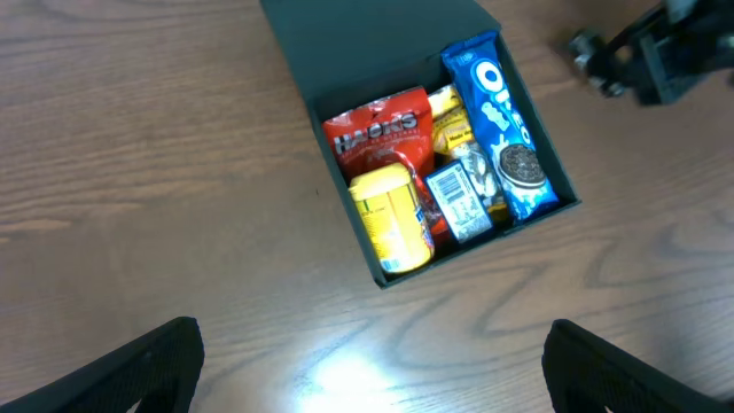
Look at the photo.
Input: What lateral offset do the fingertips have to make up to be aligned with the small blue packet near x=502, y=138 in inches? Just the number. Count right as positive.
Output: 4.7
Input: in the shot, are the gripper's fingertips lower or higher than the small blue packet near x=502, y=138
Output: lower
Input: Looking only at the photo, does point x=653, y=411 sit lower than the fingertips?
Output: yes
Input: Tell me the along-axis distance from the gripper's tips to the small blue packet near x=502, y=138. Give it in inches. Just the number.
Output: 10.2
